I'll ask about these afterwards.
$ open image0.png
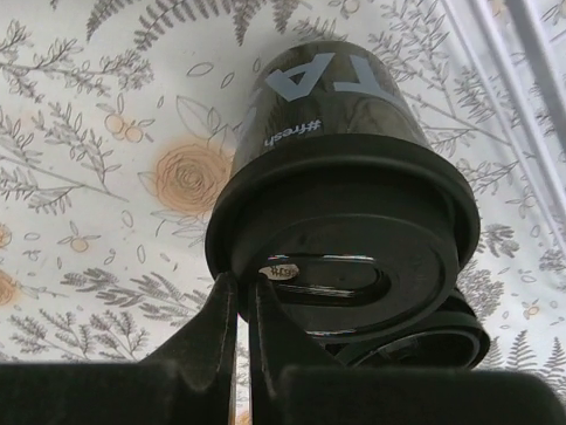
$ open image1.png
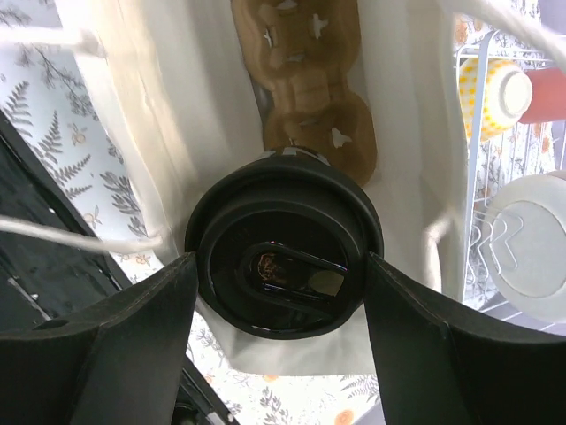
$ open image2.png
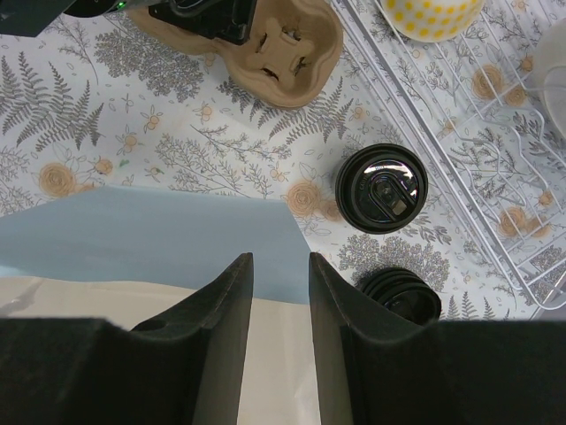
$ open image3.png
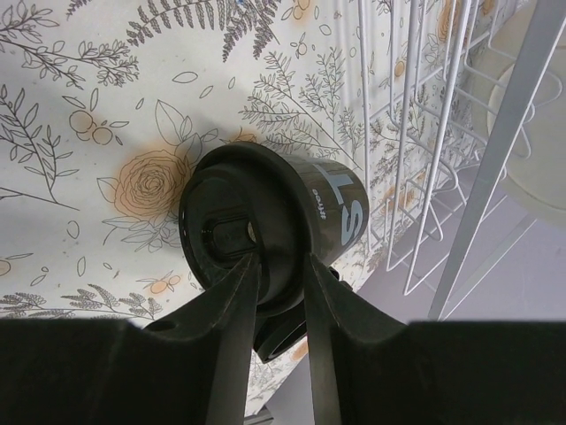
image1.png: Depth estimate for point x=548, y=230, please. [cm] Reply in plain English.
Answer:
It's roughly 44.1 centimeters from the lens.
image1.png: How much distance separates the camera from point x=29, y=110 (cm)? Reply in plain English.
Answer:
Its depth is about 28.9 centimeters.
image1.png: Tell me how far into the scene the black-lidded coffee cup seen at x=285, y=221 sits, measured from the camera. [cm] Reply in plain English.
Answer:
The camera is 13.5 centimeters from the black-lidded coffee cup seen at x=285, y=221.
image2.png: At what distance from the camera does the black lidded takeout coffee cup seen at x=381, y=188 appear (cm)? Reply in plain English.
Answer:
32.6 centimeters from the camera.
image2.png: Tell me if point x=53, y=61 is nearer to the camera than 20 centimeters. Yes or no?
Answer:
No.
